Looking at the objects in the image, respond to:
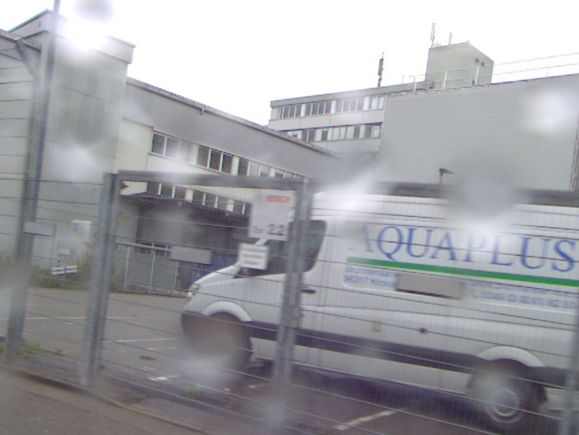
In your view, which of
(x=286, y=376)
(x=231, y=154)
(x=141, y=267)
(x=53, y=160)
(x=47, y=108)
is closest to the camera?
(x=286, y=376)

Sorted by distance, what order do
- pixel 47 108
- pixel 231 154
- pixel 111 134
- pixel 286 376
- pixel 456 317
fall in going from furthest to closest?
pixel 231 154 > pixel 111 134 > pixel 47 108 > pixel 456 317 > pixel 286 376

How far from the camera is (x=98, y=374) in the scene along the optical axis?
645 centimetres

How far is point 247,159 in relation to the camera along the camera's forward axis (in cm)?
5275

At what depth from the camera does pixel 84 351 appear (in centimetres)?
653

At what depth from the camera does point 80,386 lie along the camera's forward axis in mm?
6495

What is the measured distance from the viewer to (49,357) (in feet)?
26.2

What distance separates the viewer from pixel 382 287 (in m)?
7.65

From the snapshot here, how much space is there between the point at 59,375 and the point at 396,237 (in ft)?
13.4

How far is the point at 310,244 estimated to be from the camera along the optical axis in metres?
5.33

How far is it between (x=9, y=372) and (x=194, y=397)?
2080 millimetres

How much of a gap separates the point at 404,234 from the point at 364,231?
1.65 feet

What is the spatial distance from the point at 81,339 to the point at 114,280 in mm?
810

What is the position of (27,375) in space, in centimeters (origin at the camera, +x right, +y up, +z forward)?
(-282, -164, 690)

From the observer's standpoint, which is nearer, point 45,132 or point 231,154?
point 45,132

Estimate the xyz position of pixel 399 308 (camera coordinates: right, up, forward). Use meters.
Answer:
(1.30, -1.02, 7.53)

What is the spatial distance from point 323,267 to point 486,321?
206cm

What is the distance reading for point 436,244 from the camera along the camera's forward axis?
7488 mm

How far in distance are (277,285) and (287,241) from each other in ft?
9.51

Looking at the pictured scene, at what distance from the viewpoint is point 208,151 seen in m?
52.2

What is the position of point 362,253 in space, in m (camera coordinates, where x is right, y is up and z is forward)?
(0.89, -0.42, 7.84)

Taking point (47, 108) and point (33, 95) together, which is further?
point (47, 108)
